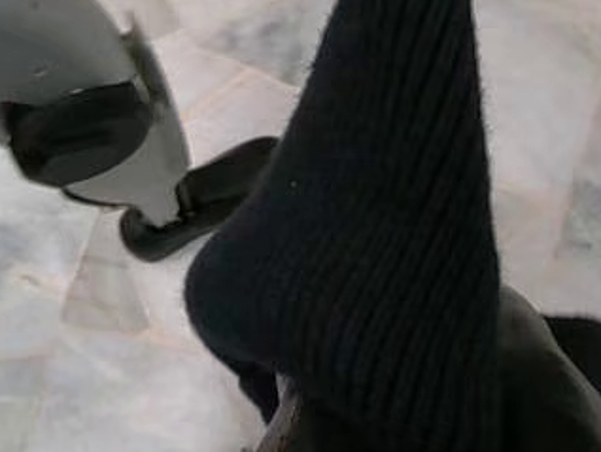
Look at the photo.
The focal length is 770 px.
<question>Depth to the ribbed collar seen at (388, 193), please.
1) 3 cm
2) 2 cm
3) 13 cm
4) 6 cm</question>
<answer>4</answer>
<question>How far does the point at (416, 246) lie from the point of view of this shot?
1) 9 cm
2) 6 cm</question>
<answer>2</answer>
<question>How far apart, point to point, are the point at (203, 29) and the ribbed collar seen at (388, 193)?
1) 739 cm
2) 354 cm
3) 81 cm
4) 170 cm</question>
<answer>3</answer>
<question>Guess how far the point at (378, 195) is from the lens. A rough figure will do.</question>
<answer>6 cm</answer>
<question>depth of the point at (274, 316)
1) 9 cm
2) 3 cm
3) 5 cm
4) 7 cm</question>
<answer>4</answer>
<question>Please identify which of the point at (429, 86) and the point at (82, 184) is nearest the camera.
1) the point at (429, 86)
2) the point at (82, 184)</question>
<answer>1</answer>
<question>How far back from the lens is the point at (38, 80)?
1) 5 cm
2) 37 cm
3) 9 cm
4) 18 cm</question>
<answer>2</answer>
<question>depth of the point at (203, 29)
1) 49 cm
2) 84 cm</question>
<answer>2</answer>
